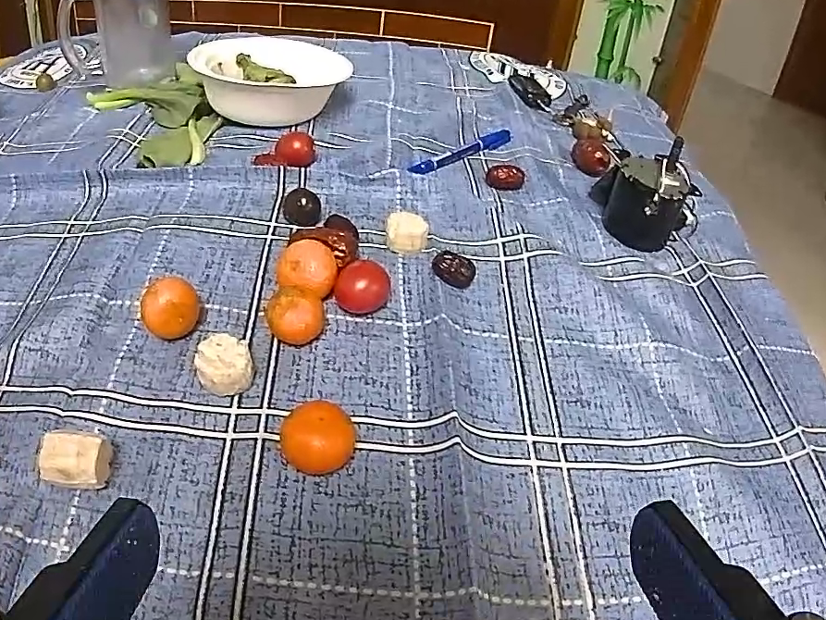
Determine the physical width of the orange at x=318, y=440.
Options: 2.5 inches | 1.3 inches
1.3 inches
Which of the blue pen at x=493, y=140 and the red tomato at x=364, y=286 is at the greater distance from the camera?
Options: the blue pen | the red tomato
the blue pen
Tell me how far into the scene the beige chunk at x=71, y=457 sits, measured from the camera.
Options: 13.6 inches | 21.8 inches | 8.5 inches
8.5 inches
